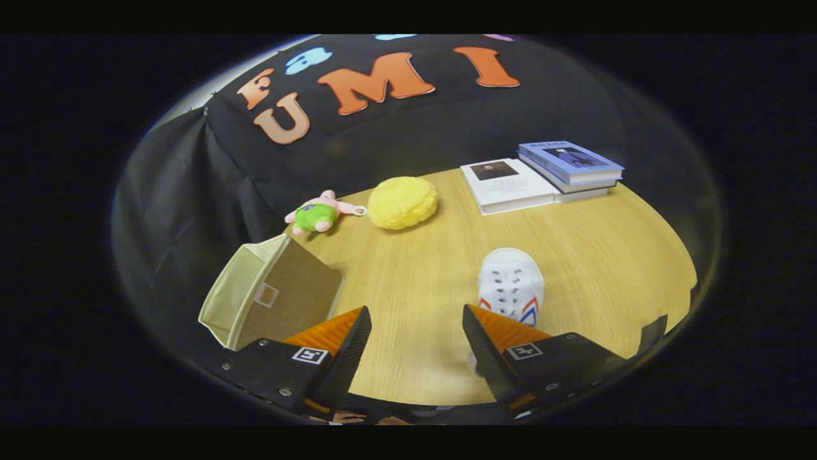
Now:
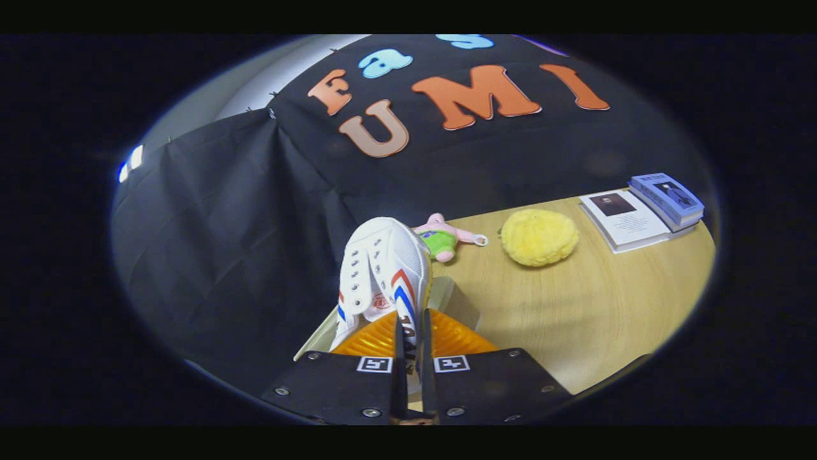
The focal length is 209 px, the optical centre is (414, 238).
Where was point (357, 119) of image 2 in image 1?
[269, 111]
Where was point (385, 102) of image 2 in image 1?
[293, 95]
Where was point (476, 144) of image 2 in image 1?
[369, 126]
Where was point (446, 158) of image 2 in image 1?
[340, 140]
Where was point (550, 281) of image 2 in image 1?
[410, 244]
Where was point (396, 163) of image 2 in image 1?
[300, 148]
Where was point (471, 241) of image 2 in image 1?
[350, 212]
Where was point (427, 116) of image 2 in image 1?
[326, 104]
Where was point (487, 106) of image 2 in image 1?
[380, 90]
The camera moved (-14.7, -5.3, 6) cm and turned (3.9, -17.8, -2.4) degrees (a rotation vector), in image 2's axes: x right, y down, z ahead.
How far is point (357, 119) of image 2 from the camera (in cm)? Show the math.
Match in image 1: (269, 111)
Lens distortion: too large to triangulate
Estimated depth: about 64.2 cm
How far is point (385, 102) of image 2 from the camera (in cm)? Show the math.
Match in image 1: (293, 95)
Lens distortion: too large to triangulate
Estimated depth: about 56.4 cm
